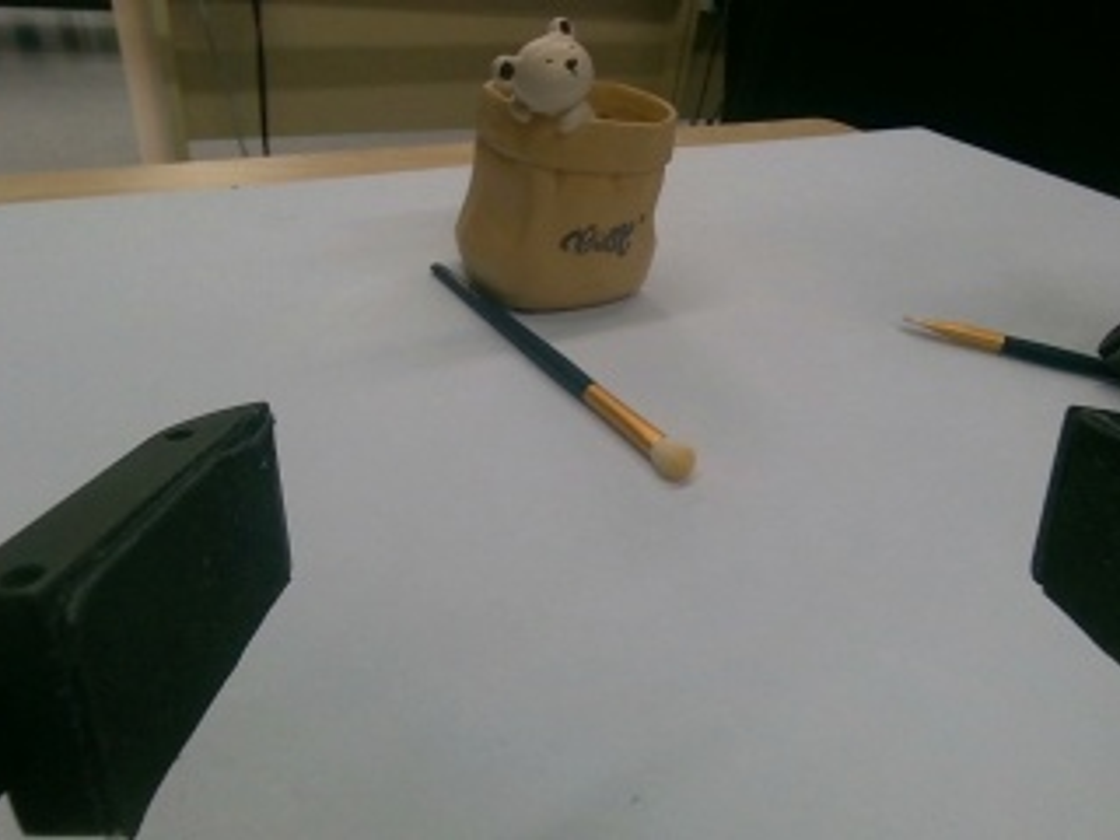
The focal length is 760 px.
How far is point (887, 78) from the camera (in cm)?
138.6
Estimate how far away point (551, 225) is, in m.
0.286
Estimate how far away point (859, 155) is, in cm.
57.9
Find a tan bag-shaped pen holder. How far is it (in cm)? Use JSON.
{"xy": [558, 239], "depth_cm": 28.9}
